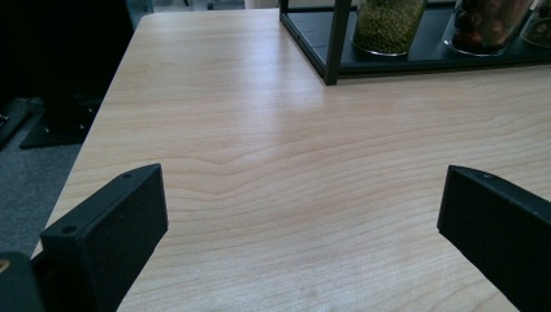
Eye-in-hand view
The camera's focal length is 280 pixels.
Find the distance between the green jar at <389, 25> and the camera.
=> 27.5 cm.
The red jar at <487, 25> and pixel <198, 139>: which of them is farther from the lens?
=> The red jar at <487, 25>.
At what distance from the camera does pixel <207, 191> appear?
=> 16.3 cm.
